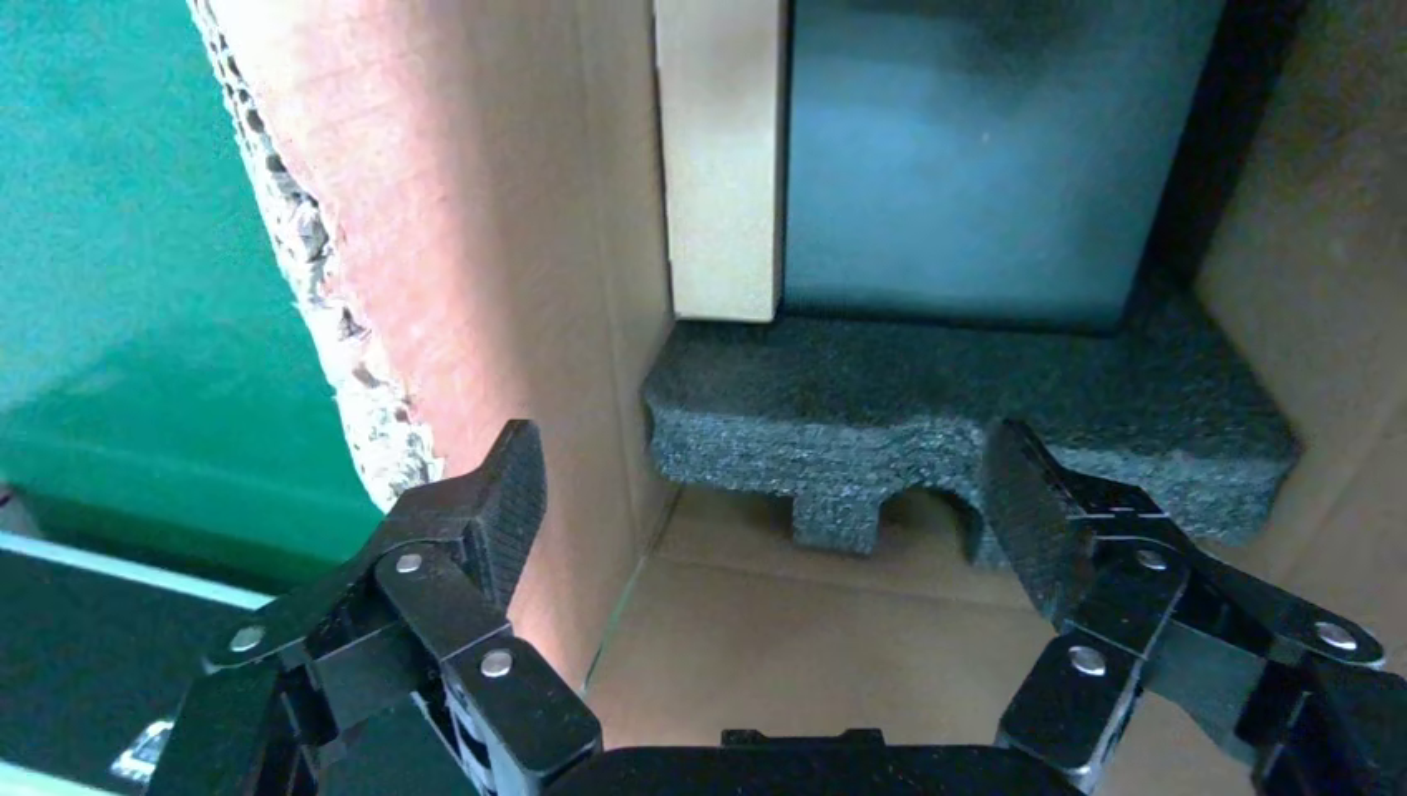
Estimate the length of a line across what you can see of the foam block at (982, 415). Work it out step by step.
True span ≈ 25.6 cm
Edge pixels: (650, 423), (1278, 409)
Span in the image = sqrt((1278 - 650)^2 + (423 - 409)^2) = 628 px
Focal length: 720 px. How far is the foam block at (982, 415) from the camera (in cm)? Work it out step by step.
Depth = focal length * true span / span in the image = 720 * 25.6 / 628 = 29.4 cm
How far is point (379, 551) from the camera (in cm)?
11.4
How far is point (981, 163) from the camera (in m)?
0.32
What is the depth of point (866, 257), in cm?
35.9
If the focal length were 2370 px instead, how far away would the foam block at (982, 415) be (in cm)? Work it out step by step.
Depth = focal length * true span / span in the image = 2370 * 25.6 / 628 = 96.6 cm
